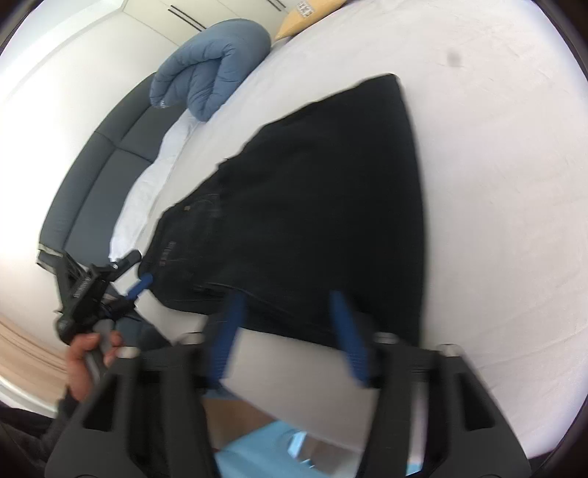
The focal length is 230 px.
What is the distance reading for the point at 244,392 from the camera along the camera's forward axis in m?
0.163

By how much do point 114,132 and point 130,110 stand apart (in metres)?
0.235

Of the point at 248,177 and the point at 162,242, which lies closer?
the point at 248,177

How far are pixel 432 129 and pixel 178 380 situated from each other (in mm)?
235

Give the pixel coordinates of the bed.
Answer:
[495,183]

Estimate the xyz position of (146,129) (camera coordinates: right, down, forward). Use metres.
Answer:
(-1.179, -0.908, 1.428)

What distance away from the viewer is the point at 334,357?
0.133 metres

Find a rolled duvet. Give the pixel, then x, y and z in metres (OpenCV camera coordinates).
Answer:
(213,77), at (-0.394, -0.835, 0.894)

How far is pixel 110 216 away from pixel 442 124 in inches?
71.16

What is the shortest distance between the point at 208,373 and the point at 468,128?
0.772 feet

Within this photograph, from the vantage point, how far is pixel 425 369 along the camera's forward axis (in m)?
0.060

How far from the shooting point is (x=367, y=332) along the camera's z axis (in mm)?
82

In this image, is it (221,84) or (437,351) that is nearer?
(437,351)

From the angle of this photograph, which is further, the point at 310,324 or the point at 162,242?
the point at 162,242

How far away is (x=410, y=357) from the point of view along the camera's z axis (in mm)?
65

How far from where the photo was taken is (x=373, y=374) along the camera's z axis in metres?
0.063

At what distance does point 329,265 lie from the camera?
15.4 cm

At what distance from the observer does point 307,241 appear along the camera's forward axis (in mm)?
173

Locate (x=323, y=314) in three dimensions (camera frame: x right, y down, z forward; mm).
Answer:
(21, 47, 142)
